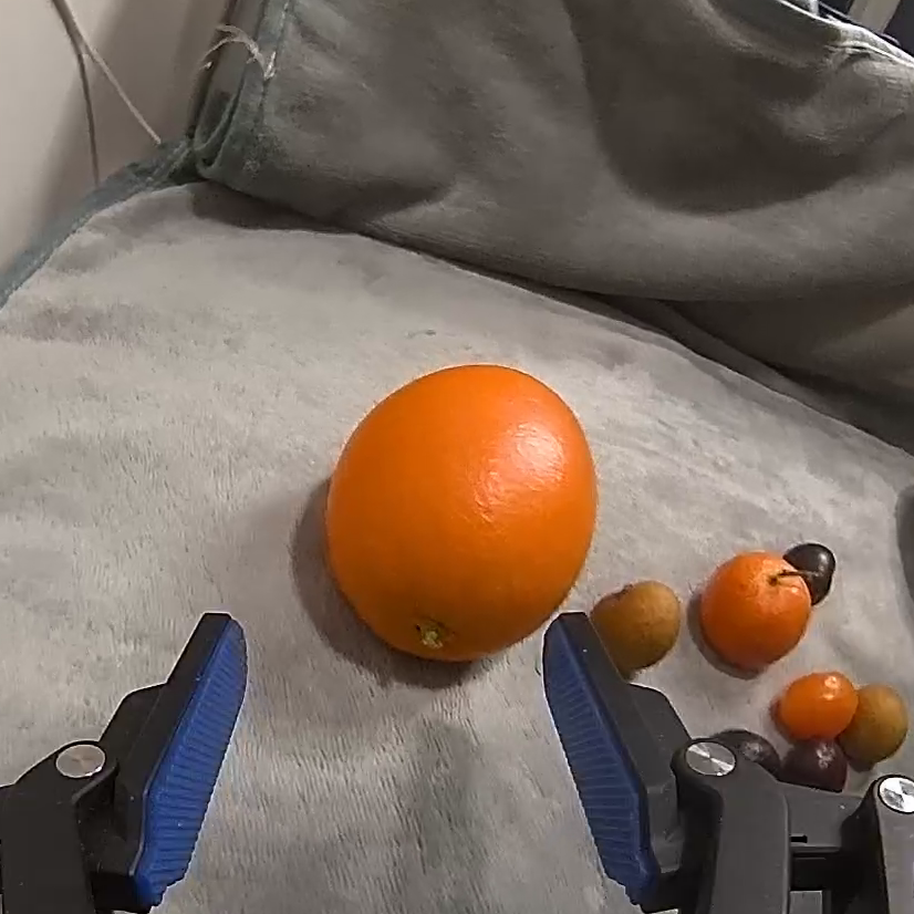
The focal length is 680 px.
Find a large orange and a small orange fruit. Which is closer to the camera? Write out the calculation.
Large orange: at (460, 489), depth ~ 13.6 cm
Small orange fruit: at (755, 604), depth ~ 18.1 cm
Comparison: 13.6 < 18.1
Answer: large orange
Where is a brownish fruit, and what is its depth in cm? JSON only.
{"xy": [639, 619], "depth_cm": 16.9}
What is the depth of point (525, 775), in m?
0.15
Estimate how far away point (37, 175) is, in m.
0.21
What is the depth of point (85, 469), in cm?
16.4
